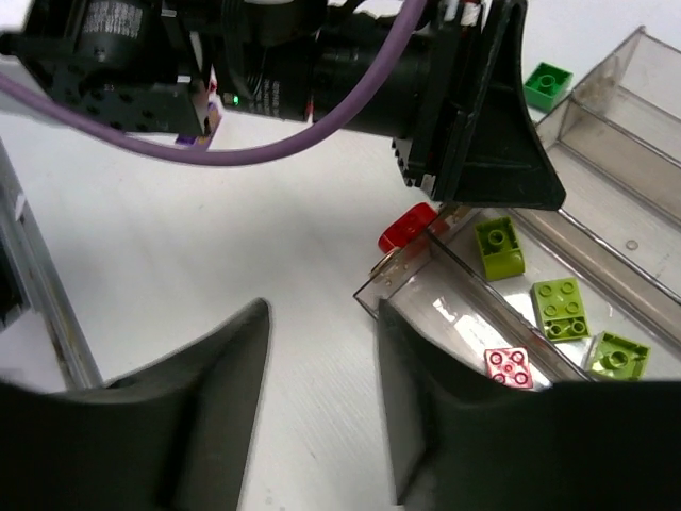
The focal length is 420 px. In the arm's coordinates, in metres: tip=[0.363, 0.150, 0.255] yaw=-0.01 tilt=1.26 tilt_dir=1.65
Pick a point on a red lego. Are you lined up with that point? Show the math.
Red lego: at (507, 362)
Where the gripper would land if lowered vertically: (408, 375)
Gap right in the picture ~ 0.080 m
Gap up in the picture ~ 0.005 m
Picture right, in the arm's axes = (cos(yaw), sin(yaw)) = (cos(-0.01), sin(-0.01)) = (1.000, -0.010)
Picture up, in the arm's axes = (-sin(yaw), cos(yaw)) = (0.010, 1.000)
Move = gap right * picture right + gap up * picture up = 0.080 * (1.000, -0.010) + 0.005 * (0.010, 1.000) = (0.080, 0.004) m
Goal = tip + move = (0.363, 0.150) + (0.080, 0.004) = (0.443, 0.154) m
Distance to move = sqrt(0.080**2 + 0.004**2) = 0.080 m
Lined up (within 0.02 m)? 0.080 >= 0.02, so no
